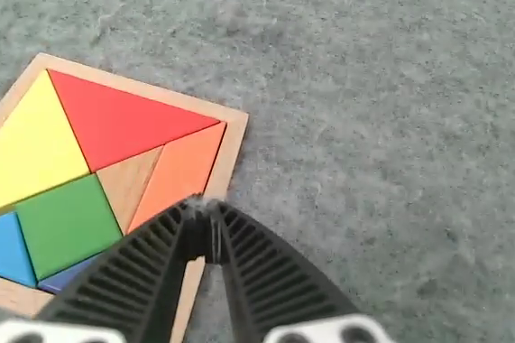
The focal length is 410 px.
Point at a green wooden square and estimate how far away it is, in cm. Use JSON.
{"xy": [68, 223], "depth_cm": 18.6}
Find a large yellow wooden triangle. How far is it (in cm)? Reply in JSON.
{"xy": [32, 155], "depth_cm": 20.1}
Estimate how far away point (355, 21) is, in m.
0.28
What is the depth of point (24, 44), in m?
0.24
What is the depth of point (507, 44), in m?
0.29
